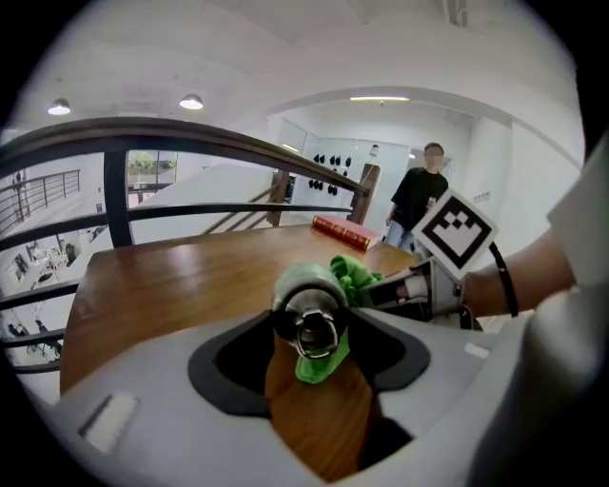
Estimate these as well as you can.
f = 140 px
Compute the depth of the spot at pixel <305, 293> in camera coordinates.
10.5 cm
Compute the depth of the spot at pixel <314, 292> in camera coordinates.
10.5 cm
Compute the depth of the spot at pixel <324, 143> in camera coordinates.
339.1 cm
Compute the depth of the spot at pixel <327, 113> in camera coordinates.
296.3 cm
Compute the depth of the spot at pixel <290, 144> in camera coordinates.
314.1 cm
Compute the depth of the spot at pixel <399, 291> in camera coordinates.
13.3 cm
